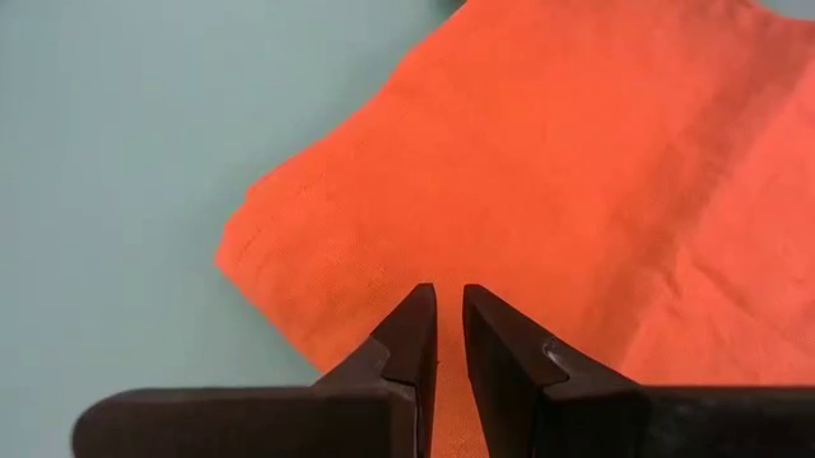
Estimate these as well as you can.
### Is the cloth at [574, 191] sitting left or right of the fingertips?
right

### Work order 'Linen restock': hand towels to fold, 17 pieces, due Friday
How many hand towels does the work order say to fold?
The work order says to fold 17 pieces.

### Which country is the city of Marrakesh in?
Marrakesh is in Morocco.

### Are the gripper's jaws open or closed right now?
The jaws are nearly closed, with only a narrow gap between their tips.

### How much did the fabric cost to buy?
I can't tell its price from the photo.

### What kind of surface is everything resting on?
It's a plain, smooth, pale grey-green surface.

